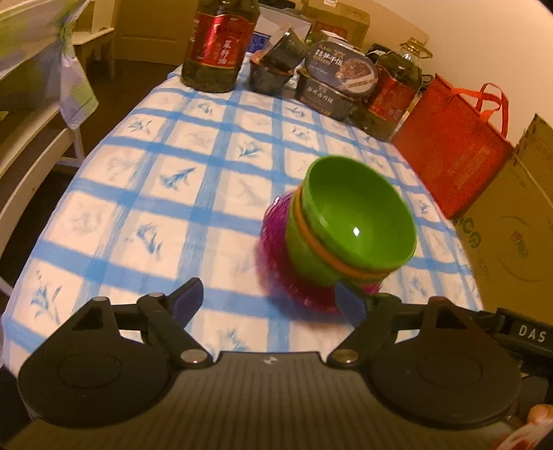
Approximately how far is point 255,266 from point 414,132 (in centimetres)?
65.8

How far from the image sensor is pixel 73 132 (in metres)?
0.69

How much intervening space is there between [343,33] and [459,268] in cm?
151.9

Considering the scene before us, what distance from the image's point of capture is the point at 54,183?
31.55 inches

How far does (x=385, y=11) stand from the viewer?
1.25 metres

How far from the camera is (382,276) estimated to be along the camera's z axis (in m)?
0.24

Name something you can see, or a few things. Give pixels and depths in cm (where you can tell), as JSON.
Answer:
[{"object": "printed cardboard box", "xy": [512, 228]}, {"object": "red label", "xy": [218, 42], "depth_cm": 49.3}, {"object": "red tote bag", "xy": [453, 145], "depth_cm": 54.6}, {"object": "blue-checked tablecloth", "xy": [180, 194], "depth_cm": 36.1}]

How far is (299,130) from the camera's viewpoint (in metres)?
0.59

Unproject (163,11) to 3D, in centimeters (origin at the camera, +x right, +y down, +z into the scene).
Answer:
(-78.4, -153.7, 132.7)

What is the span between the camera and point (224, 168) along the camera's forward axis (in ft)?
1.39

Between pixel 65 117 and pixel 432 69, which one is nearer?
pixel 65 117

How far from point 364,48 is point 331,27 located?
37.1 cm

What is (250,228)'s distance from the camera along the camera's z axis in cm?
36.5

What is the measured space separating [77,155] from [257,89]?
2.435 feet

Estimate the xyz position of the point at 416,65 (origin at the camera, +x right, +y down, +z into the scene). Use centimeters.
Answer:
(42.8, -44.7, 56.4)

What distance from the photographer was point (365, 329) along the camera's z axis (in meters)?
0.07

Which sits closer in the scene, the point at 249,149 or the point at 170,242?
the point at 170,242

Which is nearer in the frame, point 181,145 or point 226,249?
point 226,249
